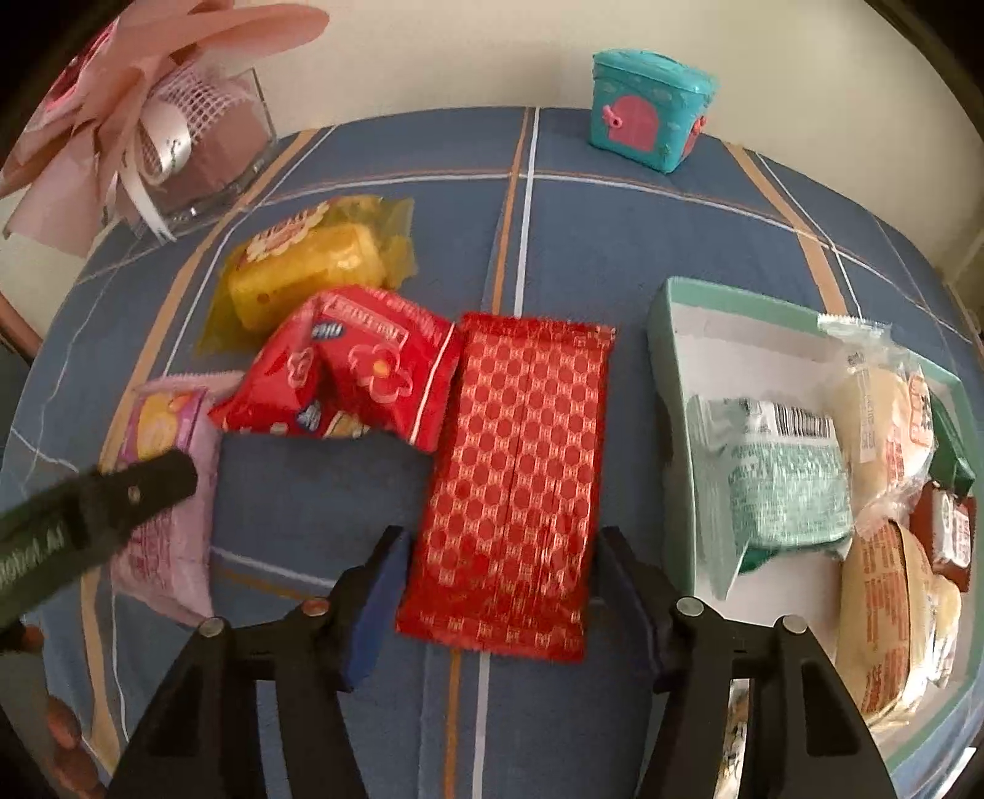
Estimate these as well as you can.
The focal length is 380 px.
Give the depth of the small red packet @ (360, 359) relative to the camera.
3.9 inches
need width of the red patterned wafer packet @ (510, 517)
2.1 inches
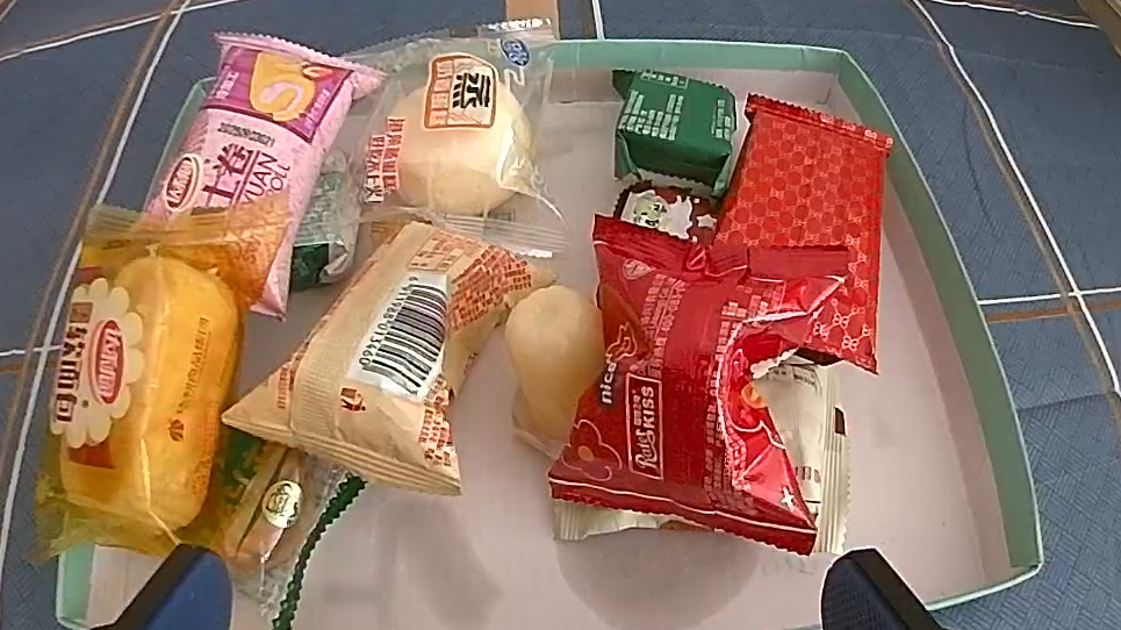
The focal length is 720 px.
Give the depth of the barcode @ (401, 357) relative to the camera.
7.1 inches
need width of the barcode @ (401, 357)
0.7 inches
